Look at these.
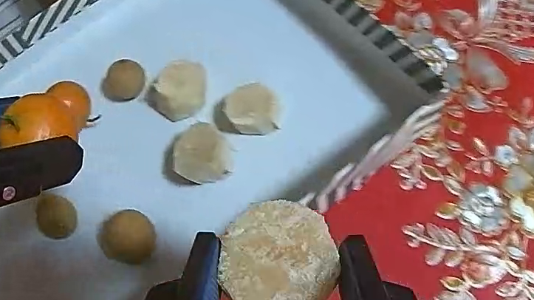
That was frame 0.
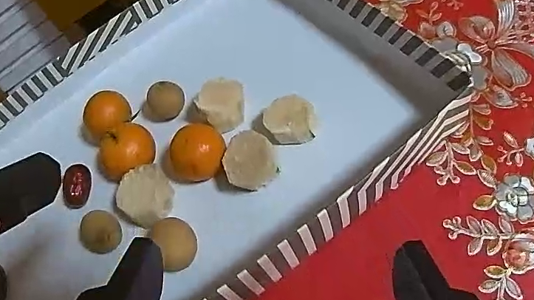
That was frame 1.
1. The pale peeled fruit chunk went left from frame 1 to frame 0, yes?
yes
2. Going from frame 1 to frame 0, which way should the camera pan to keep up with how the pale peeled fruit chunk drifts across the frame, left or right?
left
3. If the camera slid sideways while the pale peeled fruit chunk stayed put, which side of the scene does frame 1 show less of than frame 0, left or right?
right
